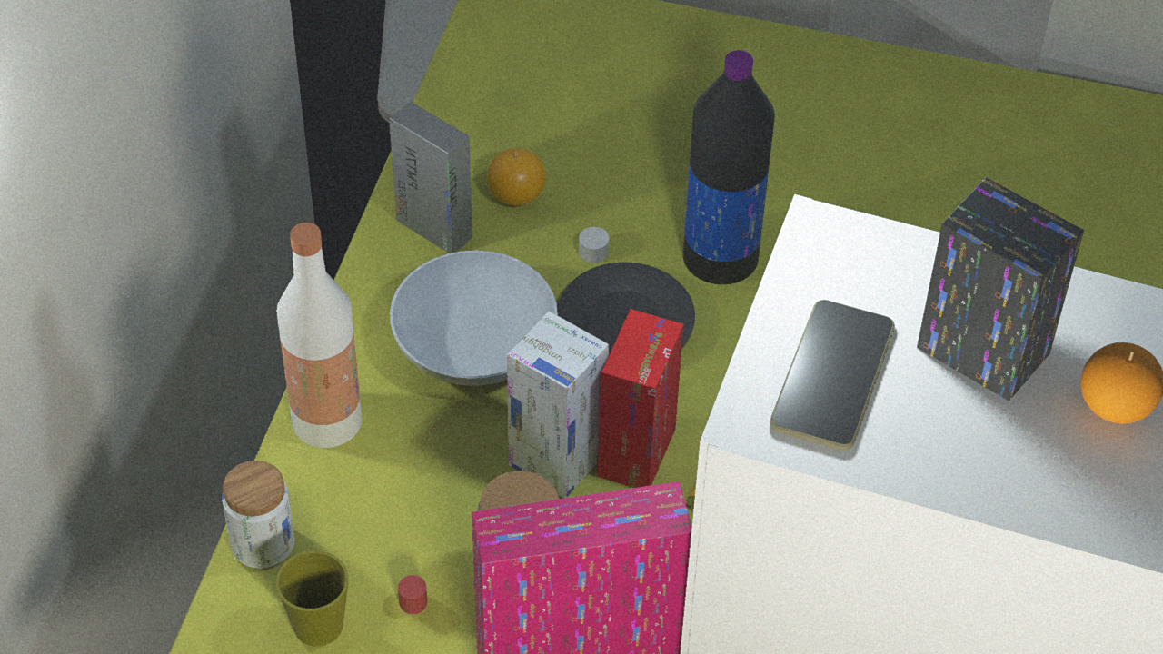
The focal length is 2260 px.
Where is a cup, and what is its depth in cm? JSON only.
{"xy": [313, 596], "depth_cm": 228.9}
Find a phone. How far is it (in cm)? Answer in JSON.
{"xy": [832, 374], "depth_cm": 192.3}
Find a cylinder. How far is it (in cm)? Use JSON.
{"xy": [593, 244], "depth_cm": 259.2}
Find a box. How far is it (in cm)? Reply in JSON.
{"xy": [432, 177], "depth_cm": 253.3}
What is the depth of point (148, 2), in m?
2.58
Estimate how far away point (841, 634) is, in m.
2.02
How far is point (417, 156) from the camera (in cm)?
252.5
